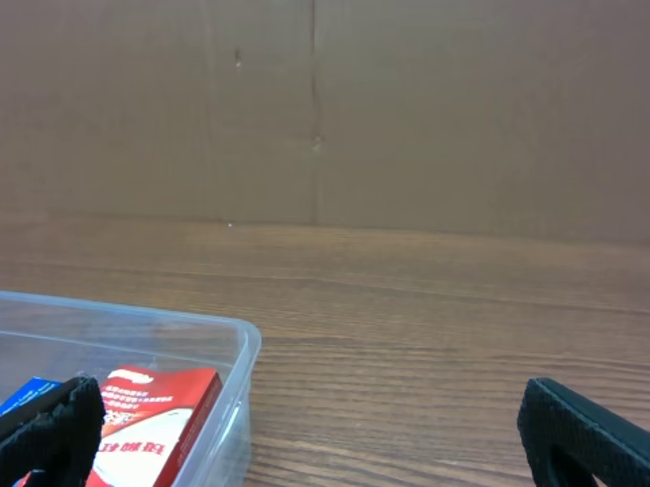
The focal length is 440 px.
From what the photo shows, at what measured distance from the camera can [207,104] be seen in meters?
0.593

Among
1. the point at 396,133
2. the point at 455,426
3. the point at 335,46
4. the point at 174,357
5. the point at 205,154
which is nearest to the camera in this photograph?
the point at 174,357

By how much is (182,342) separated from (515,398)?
255 mm

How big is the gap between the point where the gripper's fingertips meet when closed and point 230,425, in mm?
140

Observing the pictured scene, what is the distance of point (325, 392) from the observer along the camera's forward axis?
1.148 ft

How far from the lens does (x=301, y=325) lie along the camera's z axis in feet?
1.410

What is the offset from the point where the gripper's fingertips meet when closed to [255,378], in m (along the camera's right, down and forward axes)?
(-0.054, 0.078, 0.270)

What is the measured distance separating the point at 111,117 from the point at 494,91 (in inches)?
20.50

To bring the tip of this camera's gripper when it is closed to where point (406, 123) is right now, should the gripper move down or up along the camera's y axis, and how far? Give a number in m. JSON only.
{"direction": "up", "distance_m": 0.189}

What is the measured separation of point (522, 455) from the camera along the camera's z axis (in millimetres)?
300

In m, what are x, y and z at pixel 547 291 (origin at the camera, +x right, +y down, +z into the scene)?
(0.241, 0.052, 0.486)

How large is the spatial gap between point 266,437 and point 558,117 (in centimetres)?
49.5

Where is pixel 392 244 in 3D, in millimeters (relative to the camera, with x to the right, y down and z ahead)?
(89, 1, 592)

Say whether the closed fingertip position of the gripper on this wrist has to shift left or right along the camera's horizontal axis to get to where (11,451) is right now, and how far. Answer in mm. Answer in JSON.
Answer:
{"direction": "left", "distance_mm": 45}

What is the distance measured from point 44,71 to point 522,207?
692 mm

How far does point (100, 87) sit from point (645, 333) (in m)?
0.709

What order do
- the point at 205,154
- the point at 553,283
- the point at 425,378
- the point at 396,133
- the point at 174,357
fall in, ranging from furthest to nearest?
the point at 205,154, the point at 396,133, the point at 553,283, the point at 425,378, the point at 174,357

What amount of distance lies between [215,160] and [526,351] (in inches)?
18.11

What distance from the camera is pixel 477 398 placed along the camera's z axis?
0.346 meters

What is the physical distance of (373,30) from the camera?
0.528 metres

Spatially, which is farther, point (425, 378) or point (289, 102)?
point (289, 102)

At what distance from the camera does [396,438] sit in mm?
311

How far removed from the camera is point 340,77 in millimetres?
556

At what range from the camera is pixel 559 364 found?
38.1 cm

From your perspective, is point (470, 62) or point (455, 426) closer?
point (455, 426)

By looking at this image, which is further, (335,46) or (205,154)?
(205,154)

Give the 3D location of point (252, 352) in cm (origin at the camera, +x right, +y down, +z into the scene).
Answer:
(-4.2, 6.3, 25.2)
